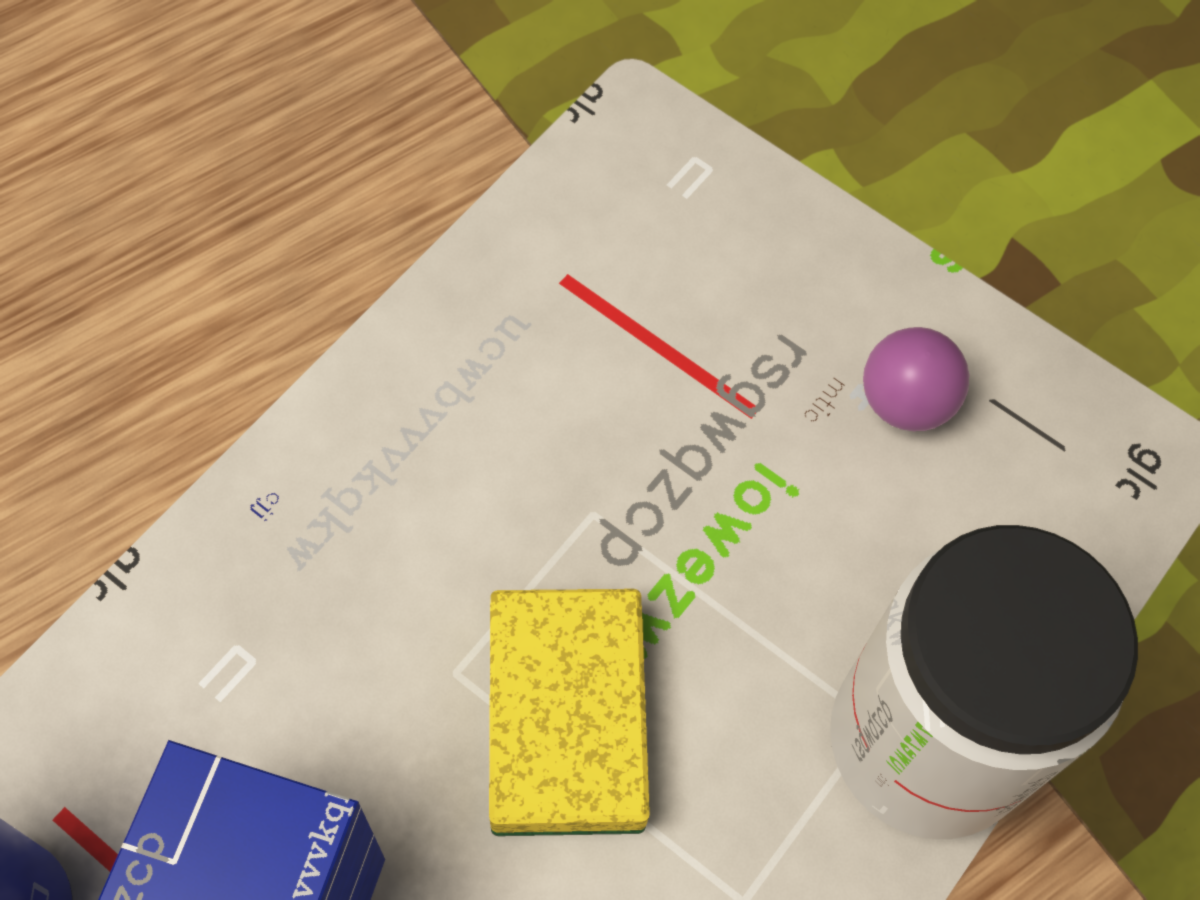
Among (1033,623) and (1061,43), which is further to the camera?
(1061,43)

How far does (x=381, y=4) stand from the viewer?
749mm

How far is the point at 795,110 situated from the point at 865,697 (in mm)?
1117

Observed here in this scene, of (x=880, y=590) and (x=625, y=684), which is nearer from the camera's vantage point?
(x=625, y=684)

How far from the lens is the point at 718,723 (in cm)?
60.6

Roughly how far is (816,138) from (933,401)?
38.18 inches

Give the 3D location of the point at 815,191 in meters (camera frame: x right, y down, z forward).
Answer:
(0.097, -0.116, 0.711)

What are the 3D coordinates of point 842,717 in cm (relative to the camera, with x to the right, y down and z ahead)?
(8.8, 9.8, 57.6)

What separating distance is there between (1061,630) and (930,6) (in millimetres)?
1267

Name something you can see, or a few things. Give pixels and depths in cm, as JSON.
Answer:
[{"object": "jar", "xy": [983, 681], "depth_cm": 47.8}]

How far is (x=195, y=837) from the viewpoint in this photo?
0.48 meters

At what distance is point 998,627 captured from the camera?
19.12 inches

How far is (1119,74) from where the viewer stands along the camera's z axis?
1599mm

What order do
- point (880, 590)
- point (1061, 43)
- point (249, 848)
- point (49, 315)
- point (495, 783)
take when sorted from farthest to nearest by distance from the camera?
point (1061, 43) > point (49, 315) > point (880, 590) > point (495, 783) > point (249, 848)

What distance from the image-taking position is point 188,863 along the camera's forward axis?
1.580 feet

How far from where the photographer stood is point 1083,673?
0.48 m

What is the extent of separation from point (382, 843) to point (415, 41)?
14.65 inches

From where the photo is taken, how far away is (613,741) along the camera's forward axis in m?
0.58
